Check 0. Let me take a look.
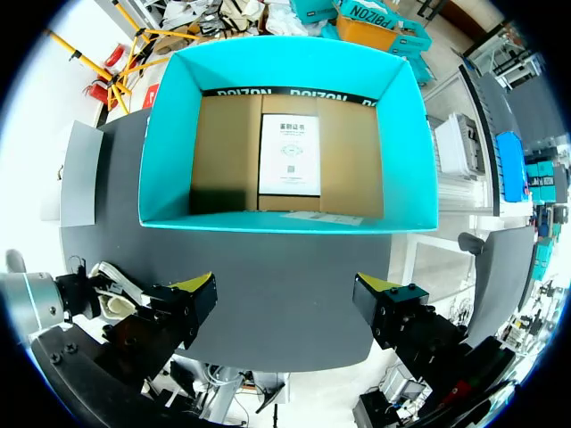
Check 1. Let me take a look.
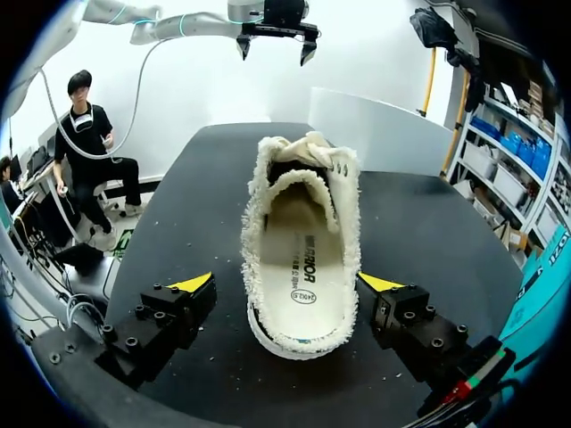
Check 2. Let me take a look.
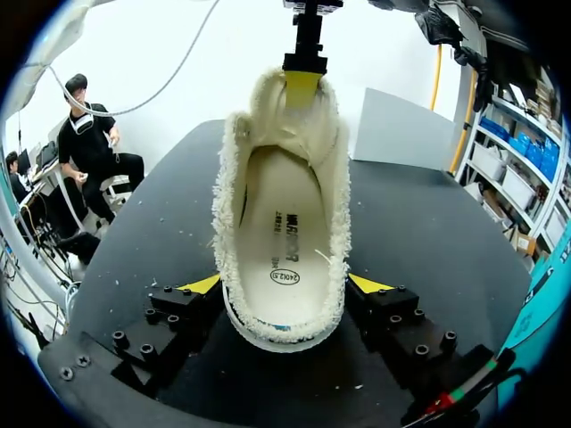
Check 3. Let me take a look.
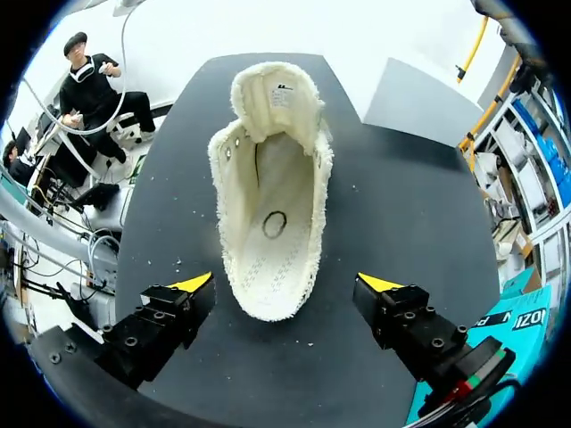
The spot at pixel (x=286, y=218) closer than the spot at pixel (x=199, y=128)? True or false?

true

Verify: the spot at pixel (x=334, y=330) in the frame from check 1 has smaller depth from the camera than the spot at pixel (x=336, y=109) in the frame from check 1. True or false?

true

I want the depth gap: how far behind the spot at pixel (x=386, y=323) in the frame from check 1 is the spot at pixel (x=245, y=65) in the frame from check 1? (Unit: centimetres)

96.5 cm

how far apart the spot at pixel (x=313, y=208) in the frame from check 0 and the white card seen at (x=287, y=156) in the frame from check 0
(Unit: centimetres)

10.9 cm

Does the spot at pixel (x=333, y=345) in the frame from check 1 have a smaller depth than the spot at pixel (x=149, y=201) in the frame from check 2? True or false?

true

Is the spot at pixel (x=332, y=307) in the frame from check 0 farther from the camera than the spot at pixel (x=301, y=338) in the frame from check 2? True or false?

true

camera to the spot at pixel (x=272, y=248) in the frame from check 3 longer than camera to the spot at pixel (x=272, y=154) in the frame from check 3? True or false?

false

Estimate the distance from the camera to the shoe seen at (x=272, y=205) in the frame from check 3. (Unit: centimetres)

20.1 cm

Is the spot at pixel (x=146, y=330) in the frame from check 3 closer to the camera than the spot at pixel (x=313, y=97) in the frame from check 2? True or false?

true

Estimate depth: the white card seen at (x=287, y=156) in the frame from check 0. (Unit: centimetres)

34.7 cm

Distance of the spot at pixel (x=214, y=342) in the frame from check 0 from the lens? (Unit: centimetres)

35.1 cm

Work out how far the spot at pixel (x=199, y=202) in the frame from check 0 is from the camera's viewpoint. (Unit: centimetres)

34.1 cm

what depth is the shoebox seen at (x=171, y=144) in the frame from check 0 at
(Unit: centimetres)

25.1 cm

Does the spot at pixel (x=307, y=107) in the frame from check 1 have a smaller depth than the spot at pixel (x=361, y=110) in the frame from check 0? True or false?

false

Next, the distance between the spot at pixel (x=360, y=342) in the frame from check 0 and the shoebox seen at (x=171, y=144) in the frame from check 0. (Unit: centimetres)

57.8 cm

